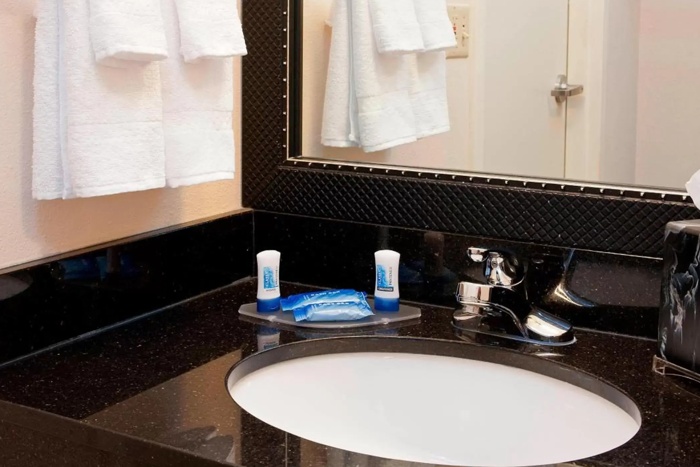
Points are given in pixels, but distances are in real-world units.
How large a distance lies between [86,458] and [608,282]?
71cm

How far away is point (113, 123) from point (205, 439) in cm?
40

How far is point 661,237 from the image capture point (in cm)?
123

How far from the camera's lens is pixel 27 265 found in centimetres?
116

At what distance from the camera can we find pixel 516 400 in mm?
1188

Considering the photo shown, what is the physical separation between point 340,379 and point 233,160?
1.12ft

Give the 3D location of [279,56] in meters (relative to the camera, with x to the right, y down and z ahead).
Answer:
(-0.11, -0.28, 1.49)

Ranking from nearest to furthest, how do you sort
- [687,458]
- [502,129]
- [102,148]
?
[687,458]
[102,148]
[502,129]

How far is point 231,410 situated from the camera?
103 cm

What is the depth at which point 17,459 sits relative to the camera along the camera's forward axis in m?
1.05

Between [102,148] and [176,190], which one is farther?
[176,190]

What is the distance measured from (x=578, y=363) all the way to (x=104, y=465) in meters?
0.57

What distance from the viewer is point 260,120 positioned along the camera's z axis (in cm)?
152

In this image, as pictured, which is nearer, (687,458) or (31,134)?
(687,458)

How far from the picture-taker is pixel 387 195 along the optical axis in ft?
4.67

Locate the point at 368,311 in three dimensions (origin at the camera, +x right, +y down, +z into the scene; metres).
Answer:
(0.03, 0.11, 1.32)

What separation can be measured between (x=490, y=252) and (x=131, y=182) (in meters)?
0.49

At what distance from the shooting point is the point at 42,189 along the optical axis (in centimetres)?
112

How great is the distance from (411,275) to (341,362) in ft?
0.72

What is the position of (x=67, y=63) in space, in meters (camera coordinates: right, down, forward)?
(-0.33, -0.20, 1.08)

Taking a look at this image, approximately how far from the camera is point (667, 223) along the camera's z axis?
1.15 m

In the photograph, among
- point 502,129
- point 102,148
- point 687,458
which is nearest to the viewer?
point 687,458

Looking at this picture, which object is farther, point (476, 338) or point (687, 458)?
point (476, 338)
